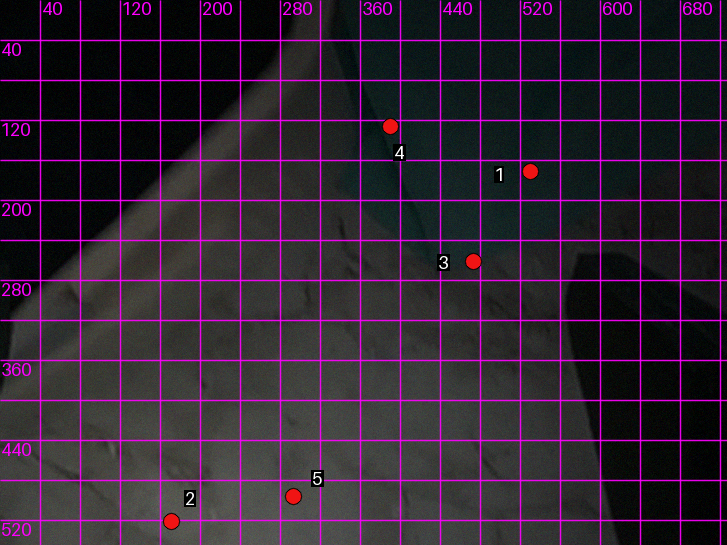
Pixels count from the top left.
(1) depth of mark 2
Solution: Roughly 45.8 centimeters
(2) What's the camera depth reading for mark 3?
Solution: Roughly 45.3 centimeters
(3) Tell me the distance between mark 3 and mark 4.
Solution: Roughly 7.2 centimeters
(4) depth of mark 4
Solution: Roughly 43.8 centimeters
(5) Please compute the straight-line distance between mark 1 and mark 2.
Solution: Roughly 22.7 centimeters
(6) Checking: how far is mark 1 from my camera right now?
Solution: Roughly 44.7 centimeters
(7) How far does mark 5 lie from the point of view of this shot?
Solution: Roughly 45.3 centimeters
